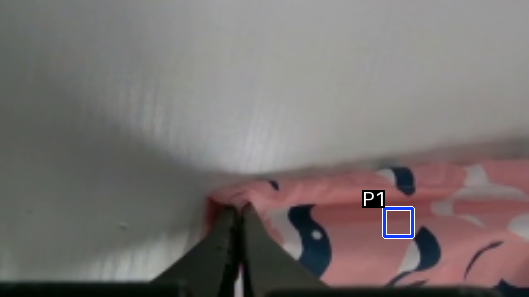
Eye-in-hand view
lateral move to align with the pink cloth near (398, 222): right by 73mm
